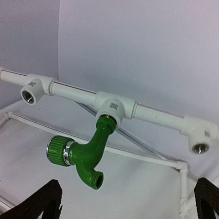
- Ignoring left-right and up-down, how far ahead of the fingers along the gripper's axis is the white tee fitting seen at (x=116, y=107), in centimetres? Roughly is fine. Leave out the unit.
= 14
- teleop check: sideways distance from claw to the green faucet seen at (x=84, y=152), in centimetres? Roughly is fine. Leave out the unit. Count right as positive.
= -5
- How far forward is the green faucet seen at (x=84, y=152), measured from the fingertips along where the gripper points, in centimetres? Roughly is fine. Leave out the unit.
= 7
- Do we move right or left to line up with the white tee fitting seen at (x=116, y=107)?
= left
